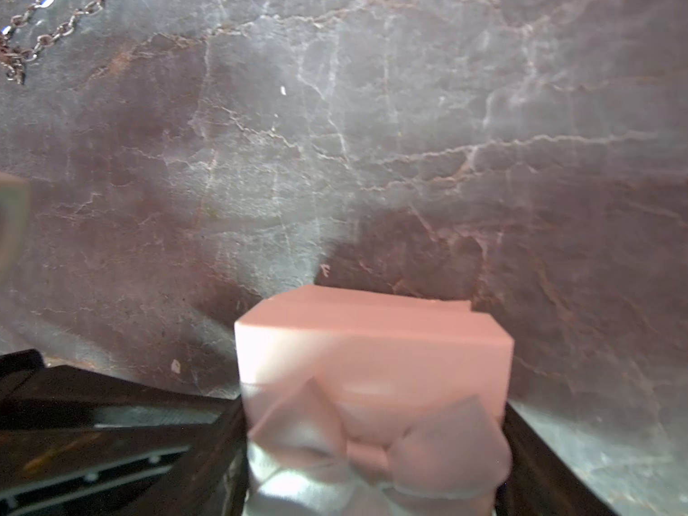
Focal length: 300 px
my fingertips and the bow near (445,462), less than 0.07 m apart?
yes
